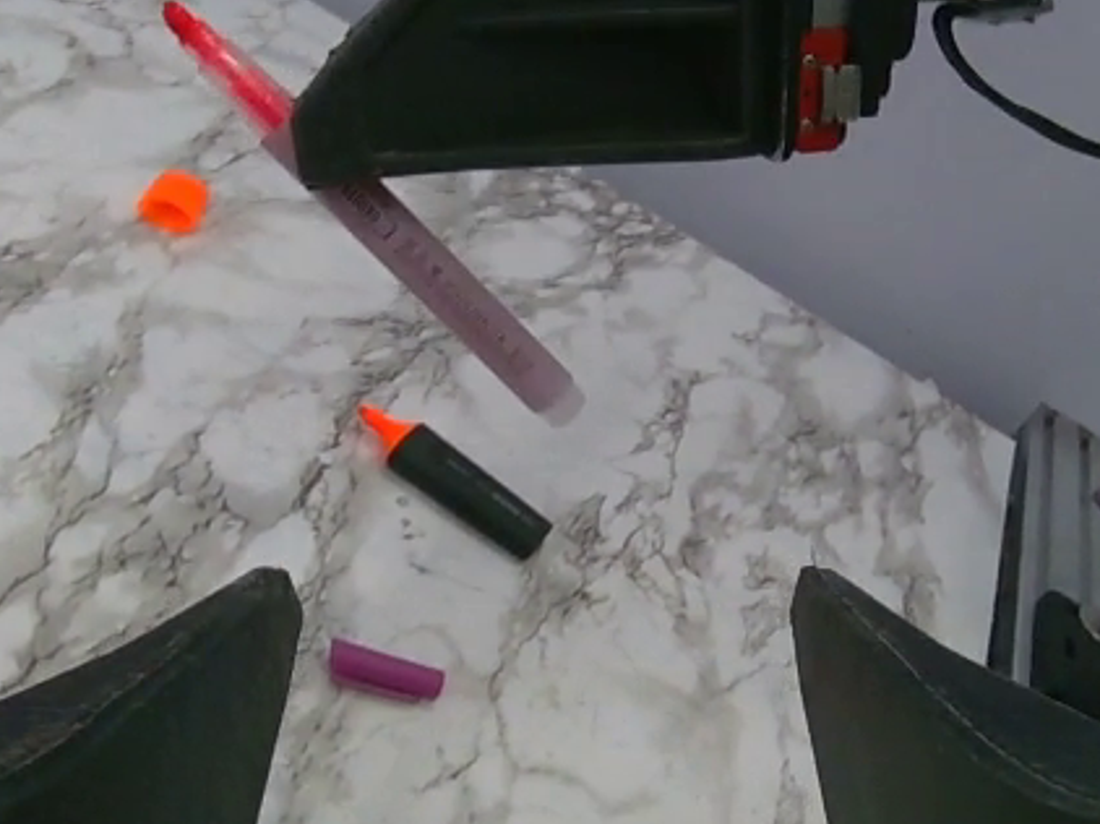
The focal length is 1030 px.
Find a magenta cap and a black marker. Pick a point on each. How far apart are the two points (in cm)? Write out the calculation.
Magenta cap: pixel (358, 666), depth: about 35.7 cm
Black marker: pixel (420, 457), depth: about 43.6 cm
Gap across the image: about 7.4 cm
Depth gap = 43.6 - 35.7 = 7.9 cm
Total distance = sqrt(gap across the image^2 + depth gap^2) = sqrt(7.4^2 + 7.9^2) = 10.8 cm
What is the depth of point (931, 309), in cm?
73.2
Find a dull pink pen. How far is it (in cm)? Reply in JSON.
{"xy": [400, 241], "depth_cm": 19.4}
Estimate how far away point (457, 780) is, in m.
0.351
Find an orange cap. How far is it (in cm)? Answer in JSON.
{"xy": [173, 204], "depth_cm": 49.4}
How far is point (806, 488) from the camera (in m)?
0.562
